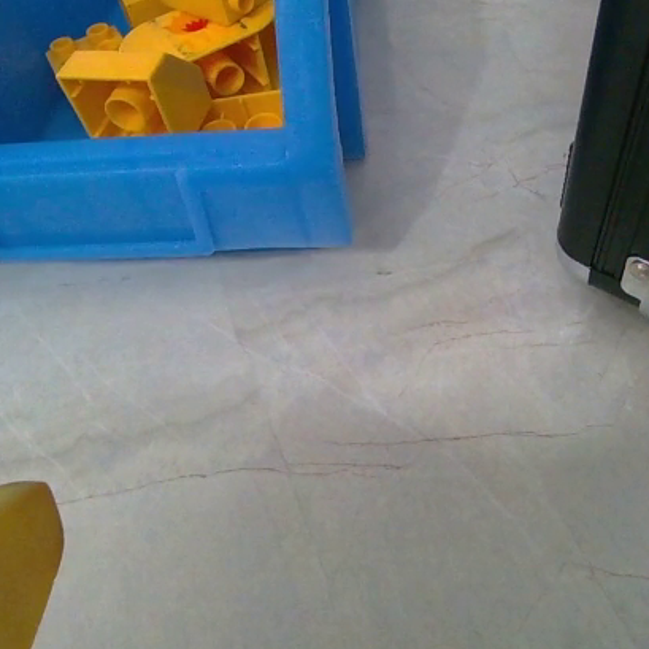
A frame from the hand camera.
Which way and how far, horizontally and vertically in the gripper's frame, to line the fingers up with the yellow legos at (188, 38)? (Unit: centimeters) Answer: 6.6 centimeters left, 5.0 centimeters up
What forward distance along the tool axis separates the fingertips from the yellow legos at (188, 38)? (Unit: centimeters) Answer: ~17.9 centimeters
